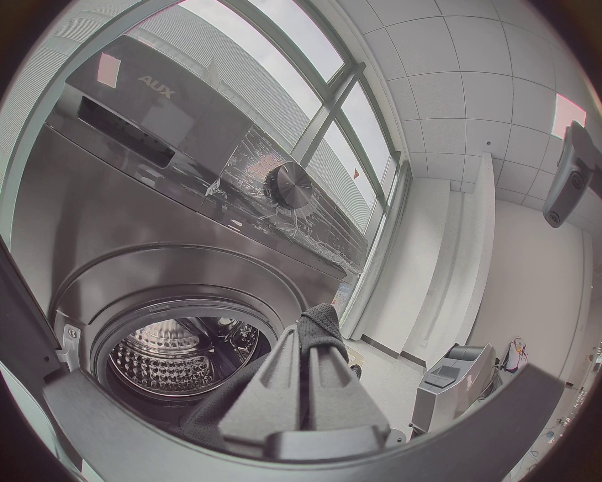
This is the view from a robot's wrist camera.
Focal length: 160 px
Operator: What is the direct line distance between pixel (x=250, y=146) and pixel (x=339, y=134)?
A) 4.9 ft B) 2.3 ft
Robot: A
Operator: What is the direct line distance between pixel (x=416, y=332) and pixel (x=389, y=300)?
A) 0.7 ft B) 2.2 ft C) 3.8 ft D) 1.2 ft
Robot: B
Operator: What is the direct line distance between pixel (x=379, y=188) and pixel (x=236, y=147)?
A) 7.6 ft B) 14.4 ft C) 27.4 ft
Robot: A
Operator: Looking at this photo, what's the depth of pixel (x=250, y=146)?
A) 1.9 ft B) 1.0 ft C) 3.5 ft D) 0.5 ft
Robot: D
Operator: How far does the camera sit from pixel (x=339, y=134)?
A) 4.3 ft B) 9.4 ft C) 20.5 ft D) 44.9 ft
Robot: A
